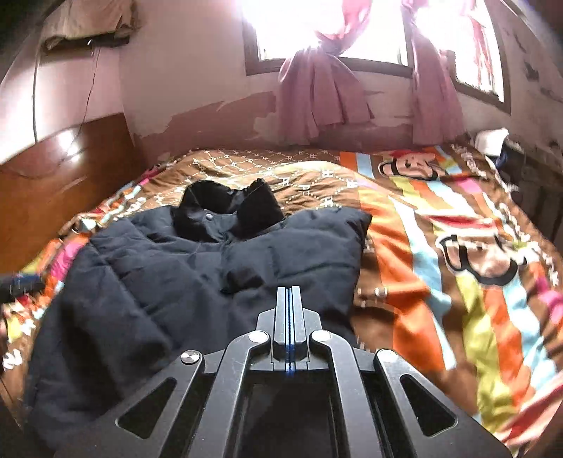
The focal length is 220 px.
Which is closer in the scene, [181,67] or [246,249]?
[246,249]

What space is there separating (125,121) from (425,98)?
1.891 metres

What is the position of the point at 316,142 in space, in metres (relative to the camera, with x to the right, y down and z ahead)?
(0.179, -0.539, 1.122)

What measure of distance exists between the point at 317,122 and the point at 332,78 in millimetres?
273

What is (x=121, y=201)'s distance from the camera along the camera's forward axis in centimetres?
81.1

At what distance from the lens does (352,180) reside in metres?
0.527

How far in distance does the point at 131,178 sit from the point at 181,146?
0.416m

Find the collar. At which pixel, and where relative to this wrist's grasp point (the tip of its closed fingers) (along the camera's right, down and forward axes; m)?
(229, 211), offset (-0.132, -0.101, 0.377)

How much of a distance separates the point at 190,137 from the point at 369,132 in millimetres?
1085

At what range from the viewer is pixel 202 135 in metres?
1.165

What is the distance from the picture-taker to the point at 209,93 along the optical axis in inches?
40.10

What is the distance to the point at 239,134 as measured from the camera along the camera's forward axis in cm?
115.5

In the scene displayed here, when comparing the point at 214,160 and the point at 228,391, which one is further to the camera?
the point at 214,160

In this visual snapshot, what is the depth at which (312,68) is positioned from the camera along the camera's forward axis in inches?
33.93

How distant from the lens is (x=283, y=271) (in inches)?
9.65

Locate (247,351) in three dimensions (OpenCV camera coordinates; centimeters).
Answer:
(-1.3, 4.0, 6.9)

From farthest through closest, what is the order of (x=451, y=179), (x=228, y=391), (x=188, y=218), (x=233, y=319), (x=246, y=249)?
(x=451, y=179) > (x=188, y=218) > (x=246, y=249) > (x=233, y=319) > (x=228, y=391)

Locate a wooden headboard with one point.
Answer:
[53, 183]

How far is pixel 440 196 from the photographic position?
25.23 inches
